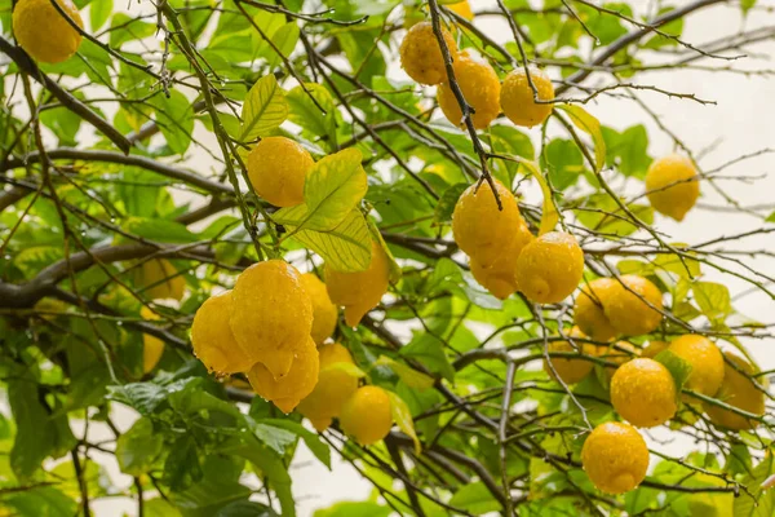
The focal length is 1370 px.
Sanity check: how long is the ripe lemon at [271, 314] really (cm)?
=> About 9.0 centimeters, I think.
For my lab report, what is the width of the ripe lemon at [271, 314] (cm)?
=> Something like 6.4 centimeters.
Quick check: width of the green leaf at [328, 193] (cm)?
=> Looks like 4.7 centimeters.
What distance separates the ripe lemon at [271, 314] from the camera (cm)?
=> 105.0 centimeters from the camera.
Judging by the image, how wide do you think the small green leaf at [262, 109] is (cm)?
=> The small green leaf at [262, 109]: about 3.8 centimeters.
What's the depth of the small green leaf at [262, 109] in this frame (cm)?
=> The small green leaf at [262, 109] sits about 118.4 centimeters away.
